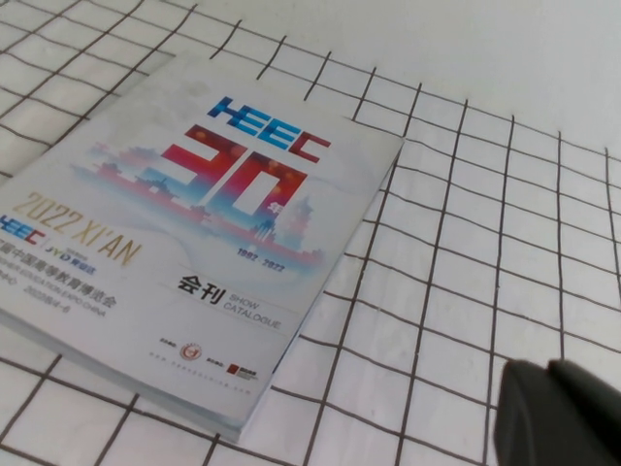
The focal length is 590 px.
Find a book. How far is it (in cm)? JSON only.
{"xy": [185, 224], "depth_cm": 39.7}
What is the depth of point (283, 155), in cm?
46.9
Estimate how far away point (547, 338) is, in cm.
40.5
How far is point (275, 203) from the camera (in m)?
0.43
